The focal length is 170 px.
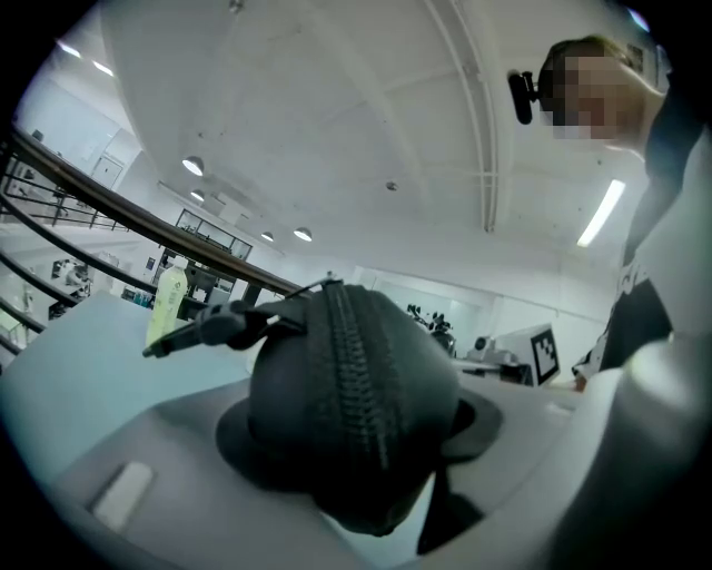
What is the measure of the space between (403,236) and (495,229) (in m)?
2.123

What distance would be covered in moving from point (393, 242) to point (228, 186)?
6054mm

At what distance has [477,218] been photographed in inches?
121.13

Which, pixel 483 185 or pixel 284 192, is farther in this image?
pixel 284 192

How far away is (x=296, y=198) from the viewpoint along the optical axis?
469.1 centimetres

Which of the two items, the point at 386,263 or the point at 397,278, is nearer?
the point at 386,263

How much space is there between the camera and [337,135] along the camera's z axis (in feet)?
7.881

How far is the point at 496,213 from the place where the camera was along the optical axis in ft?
8.001

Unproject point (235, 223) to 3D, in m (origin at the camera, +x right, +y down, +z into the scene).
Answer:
(-4.485, -2.209, 4.964)

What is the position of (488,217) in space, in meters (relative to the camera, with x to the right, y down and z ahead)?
(2.446, -1.294, 2.633)

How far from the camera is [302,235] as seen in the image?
436.1 cm

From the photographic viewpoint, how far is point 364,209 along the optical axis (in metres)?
4.321

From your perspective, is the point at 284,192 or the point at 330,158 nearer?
the point at 330,158

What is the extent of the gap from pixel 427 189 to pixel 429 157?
2.431 feet

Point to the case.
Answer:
(350,411)

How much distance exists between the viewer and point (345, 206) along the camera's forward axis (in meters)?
4.438

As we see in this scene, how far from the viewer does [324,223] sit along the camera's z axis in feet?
18.317

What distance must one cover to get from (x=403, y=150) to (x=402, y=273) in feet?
8.311
